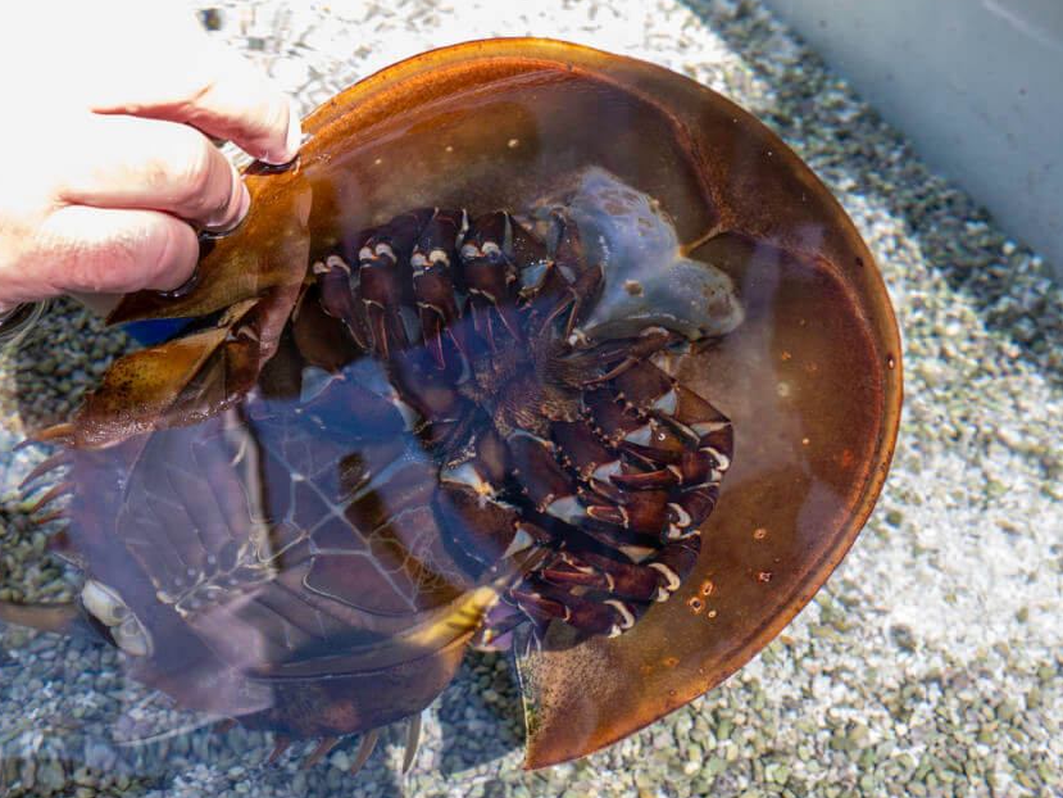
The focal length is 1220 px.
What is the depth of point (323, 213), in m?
0.345
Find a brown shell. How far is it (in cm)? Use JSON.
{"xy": [754, 370], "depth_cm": 34.0}
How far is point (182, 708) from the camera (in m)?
0.356
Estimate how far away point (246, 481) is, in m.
0.347
